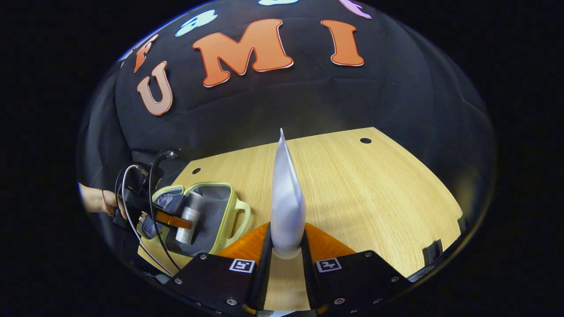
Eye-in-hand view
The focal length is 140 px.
How far does the camera sit from point 330,97? Don't use digits.
=> twenty-one inches
Where in the image can you see the soft tube?
=> 286,202
